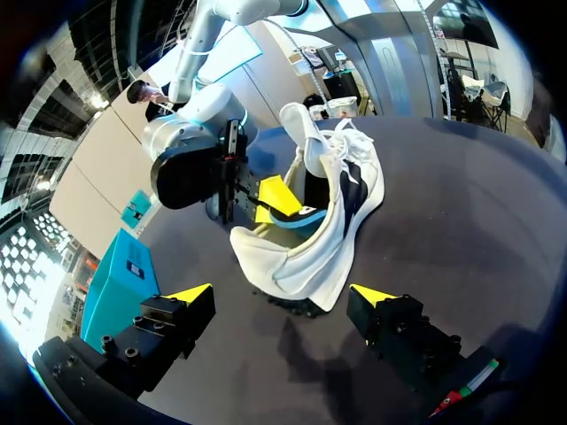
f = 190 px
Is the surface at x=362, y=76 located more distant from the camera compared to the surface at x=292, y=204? Yes
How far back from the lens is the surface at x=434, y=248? ~6.1 inches
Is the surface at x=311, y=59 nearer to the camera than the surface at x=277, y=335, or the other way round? The surface at x=277, y=335
